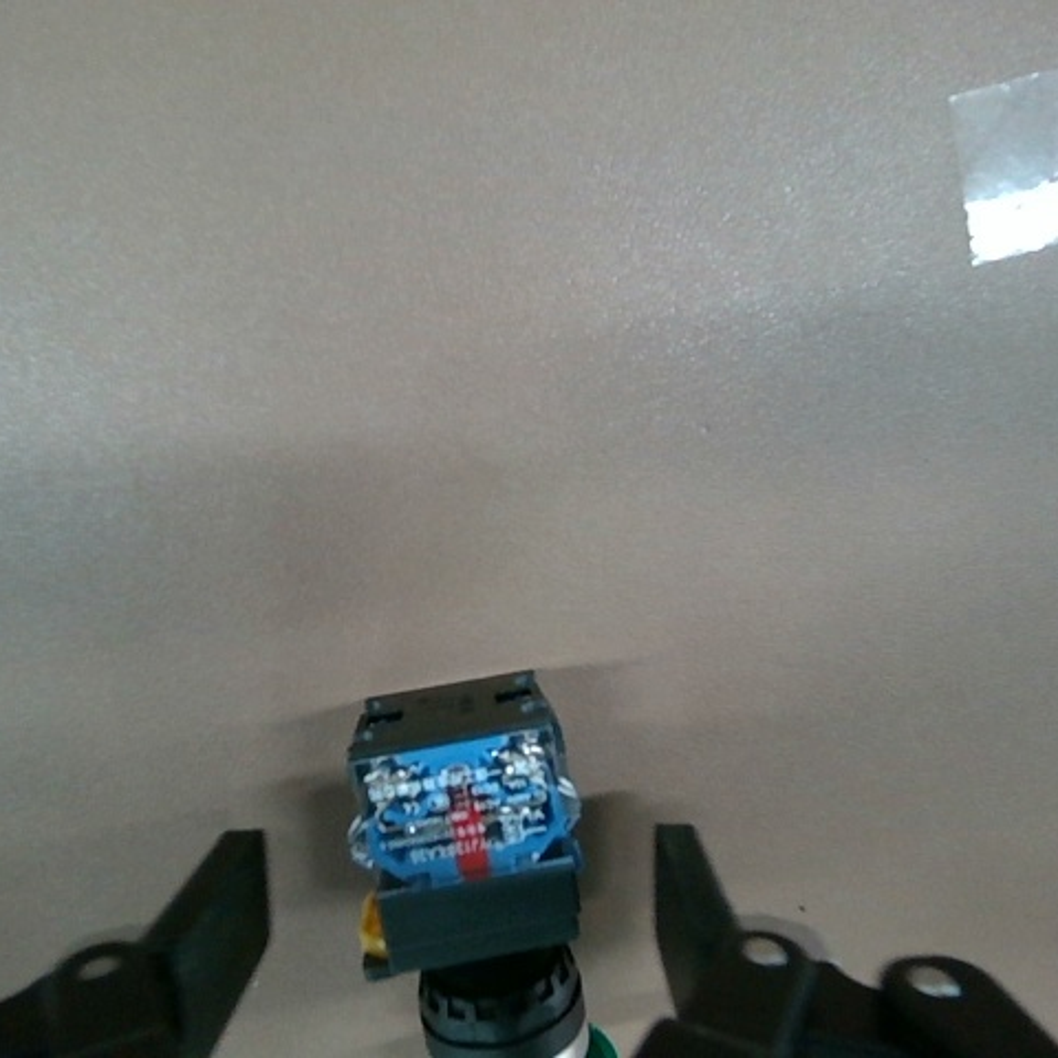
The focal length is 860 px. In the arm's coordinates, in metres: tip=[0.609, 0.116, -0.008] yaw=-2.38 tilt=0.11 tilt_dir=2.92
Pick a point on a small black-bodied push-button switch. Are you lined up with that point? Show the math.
Small black-bodied push-button switch: at (466, 849)
Going straight down, the gripper lands at: (462, 861)
Error right in the image ≈ 0.001 m
Error up in the image ≈ 0.016 m
Image right, in the arm's axes = (cos(yaw), sin(yaw)) = (cos(-2.38), sin(-2.38)) = (-0.724, -0.690)
Image up, in the arm's axes = (-sin(yaw), cos(yaw)) = (0.690, -0.724)
Move = error right × image right + error up × image up = 0.001 × (-0.724, -0.690) + 0.016 × (0.690, -0.724) = (0.010, -0.012) m
Target = tip + move = (0.609, 0.116) + (0.010, -0.012) = (0.619, 0.104) m
Distance to move = √(0.010² + (-0.012)²) = 0.016 m
Lined up (within 0.02 m)? 0.016 < 0.02, so yes
